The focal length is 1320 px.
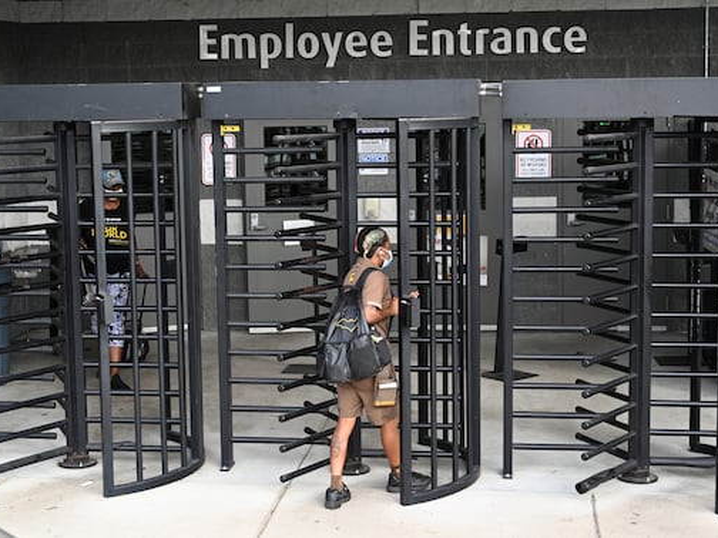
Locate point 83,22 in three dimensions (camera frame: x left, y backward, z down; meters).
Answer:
(2.81, -13.45, -2.52)

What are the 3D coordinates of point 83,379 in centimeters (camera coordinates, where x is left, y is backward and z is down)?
(180, -864, 72)

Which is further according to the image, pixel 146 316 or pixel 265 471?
pixel 146 316

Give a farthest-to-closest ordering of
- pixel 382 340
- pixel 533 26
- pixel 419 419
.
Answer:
1. pixel 533 26
2. pixel 419 419
3. pixel 382 340

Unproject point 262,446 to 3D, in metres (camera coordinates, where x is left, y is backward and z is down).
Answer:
(0.68, -9.31, 1.25)

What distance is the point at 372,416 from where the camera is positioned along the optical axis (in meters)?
7.93

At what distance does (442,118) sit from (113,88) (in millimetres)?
2041

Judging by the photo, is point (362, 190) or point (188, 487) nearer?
point (188, 487)

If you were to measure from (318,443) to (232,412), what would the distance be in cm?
93

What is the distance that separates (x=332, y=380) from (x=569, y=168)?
619 cm

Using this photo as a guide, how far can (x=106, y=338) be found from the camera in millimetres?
7997

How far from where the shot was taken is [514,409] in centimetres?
1035

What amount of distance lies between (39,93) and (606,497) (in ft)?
14.1

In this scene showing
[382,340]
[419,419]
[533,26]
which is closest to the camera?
[382,340]

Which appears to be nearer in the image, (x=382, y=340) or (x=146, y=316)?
(x=382, y=340)

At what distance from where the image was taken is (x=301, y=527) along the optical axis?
7631 mm

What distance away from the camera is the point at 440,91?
7.99 m

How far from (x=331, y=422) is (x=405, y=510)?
7.19ft

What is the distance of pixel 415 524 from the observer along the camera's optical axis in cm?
762

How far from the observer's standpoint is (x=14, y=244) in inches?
524

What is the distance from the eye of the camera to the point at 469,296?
26.7 ft

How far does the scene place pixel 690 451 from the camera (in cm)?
897

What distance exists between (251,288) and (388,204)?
1.69m
